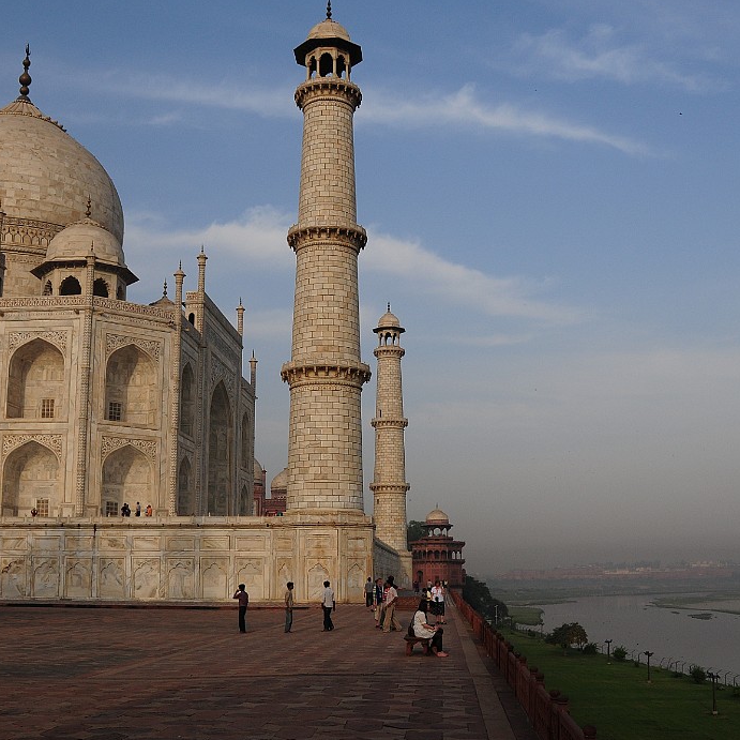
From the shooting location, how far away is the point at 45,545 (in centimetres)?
2821

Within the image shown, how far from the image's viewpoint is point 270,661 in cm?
1344

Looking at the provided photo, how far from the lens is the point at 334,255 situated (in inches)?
1061

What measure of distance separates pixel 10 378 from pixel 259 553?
15483mm

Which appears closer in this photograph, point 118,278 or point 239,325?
point 118,278

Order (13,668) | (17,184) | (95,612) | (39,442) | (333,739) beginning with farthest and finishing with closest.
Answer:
(17,184)
(39,442)
(95,612)
(13,668)
(333,739)

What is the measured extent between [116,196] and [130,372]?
43.8ft

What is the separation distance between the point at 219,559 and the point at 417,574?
3944 centimetres

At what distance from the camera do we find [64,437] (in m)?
35.2

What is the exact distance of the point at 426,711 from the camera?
9.12 m

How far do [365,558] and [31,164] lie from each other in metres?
27.5

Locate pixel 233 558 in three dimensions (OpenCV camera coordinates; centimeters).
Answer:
(-399, 553, 2678)

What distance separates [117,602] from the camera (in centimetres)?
2630

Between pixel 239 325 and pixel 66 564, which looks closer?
pixel 66 564

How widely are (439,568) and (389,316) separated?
2268 centimetres

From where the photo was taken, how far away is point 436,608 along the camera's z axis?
21.9 m

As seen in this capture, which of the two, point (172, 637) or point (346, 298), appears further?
point (346, 298)

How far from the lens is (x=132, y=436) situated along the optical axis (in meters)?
36.1

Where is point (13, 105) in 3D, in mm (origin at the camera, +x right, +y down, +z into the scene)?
(-18229, -13512, 47056)

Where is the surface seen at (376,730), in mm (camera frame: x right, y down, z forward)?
(57, 3205, 8085)

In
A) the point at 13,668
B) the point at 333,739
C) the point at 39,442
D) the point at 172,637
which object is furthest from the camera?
the point at 39,442

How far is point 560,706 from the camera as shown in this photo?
254 inches

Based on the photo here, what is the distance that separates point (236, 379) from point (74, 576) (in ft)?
64.8
